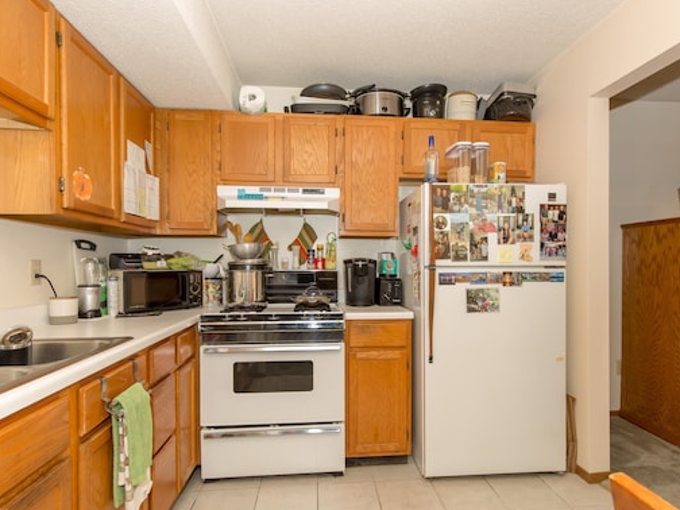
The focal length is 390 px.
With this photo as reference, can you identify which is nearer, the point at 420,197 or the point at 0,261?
the point at 0,261

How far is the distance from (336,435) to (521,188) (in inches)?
68.3

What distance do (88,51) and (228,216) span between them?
1342 millimetres

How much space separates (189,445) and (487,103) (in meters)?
2.93

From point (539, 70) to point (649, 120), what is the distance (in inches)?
50.4

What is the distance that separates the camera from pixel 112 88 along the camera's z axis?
1961mm

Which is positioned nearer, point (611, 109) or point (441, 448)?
point (441, 448)

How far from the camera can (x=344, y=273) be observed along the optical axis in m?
2.83

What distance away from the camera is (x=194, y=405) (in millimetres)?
2178

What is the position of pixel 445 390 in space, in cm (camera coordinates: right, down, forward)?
(59, 75, 215)

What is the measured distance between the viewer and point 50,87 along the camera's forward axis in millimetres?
1496

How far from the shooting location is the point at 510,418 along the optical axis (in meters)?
2.17

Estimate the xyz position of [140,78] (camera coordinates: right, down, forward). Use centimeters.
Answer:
(-107, -95, 213)

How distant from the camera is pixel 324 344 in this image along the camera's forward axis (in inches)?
86.5

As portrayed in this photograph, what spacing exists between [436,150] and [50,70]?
212cm

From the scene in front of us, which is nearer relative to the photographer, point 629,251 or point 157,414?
point 157,414

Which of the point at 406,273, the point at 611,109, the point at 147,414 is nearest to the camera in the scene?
the point at 147,414

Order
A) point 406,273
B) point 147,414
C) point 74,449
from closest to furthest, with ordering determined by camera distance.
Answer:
point 74,449 < point 147,414 < point 406,273

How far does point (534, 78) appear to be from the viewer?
2.72 metres

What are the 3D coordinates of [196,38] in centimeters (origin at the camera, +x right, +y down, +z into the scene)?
(-64, -97, 177)

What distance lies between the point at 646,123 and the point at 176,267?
3.80 metres

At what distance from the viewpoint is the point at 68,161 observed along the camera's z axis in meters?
1.58

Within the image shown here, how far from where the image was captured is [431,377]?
2153 millimetres
